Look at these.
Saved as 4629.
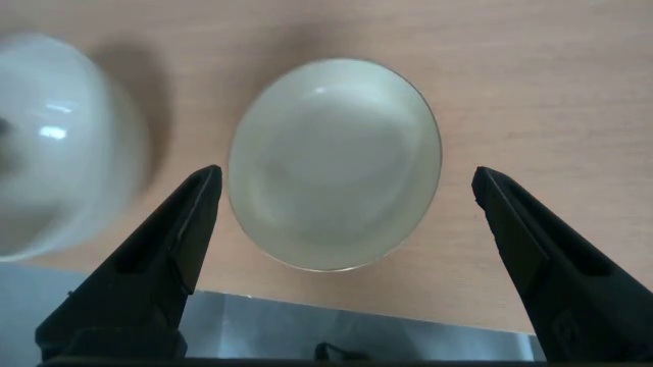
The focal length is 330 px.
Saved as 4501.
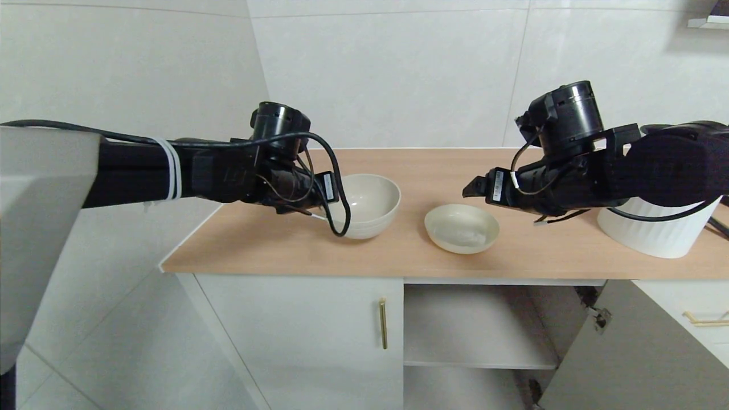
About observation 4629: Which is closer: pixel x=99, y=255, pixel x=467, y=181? Pixel x=467, y=181
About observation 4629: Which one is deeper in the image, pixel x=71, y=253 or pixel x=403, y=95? Pixel x=71, y=253
